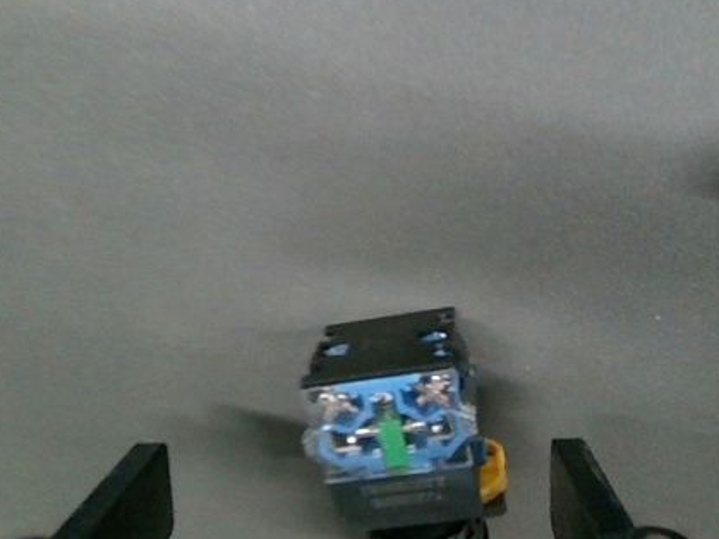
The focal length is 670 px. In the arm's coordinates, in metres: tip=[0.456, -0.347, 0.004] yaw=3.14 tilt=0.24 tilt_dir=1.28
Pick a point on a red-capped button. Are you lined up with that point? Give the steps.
Red-capped button: pixel (395, 457)
Going straight down, the gripper lands at: (363, 485)
Gap right in the image ≈ 0.010 m
Gap up in the image ≈ 0.023 m
Image right, in the arm's axes = (cos(yaw), sin(yaw)) = (cos(3.14), sin(3.14)) = (-1.000, 0.002)
Image up, in the arm's axes = (-sin(yaw), cos(yaw)) = (-0.002, -1.000)
Move = gap right · image right + gap up · image up = 0.010 · (-1.000, 0.002) + 0.023 · (-0.002, -1.000) = (-0.010, -0.023) m
Target = tip + move = (0.456, -0.347) + (-0.010, -0.023) = (0.446, -0.370) m
Length of the move = √((-0.010)² + (-0.023)²) = 0.025 m
Lined up (within 0.02 m)? 0.025 ≥ 0.02, so no
